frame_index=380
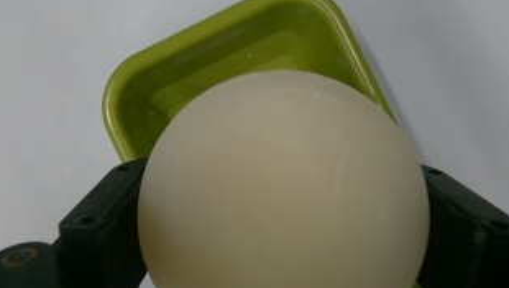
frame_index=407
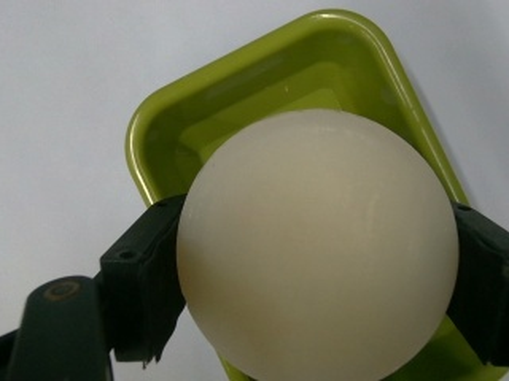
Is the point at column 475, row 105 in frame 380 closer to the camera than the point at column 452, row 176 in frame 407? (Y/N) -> N
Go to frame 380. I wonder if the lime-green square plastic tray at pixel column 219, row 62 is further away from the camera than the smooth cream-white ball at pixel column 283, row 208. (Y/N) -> Y
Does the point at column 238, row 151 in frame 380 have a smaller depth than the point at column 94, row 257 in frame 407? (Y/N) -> Y
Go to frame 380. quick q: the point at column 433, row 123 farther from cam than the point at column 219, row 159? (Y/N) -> Y
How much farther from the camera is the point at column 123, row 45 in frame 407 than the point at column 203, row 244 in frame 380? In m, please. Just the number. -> 0.079
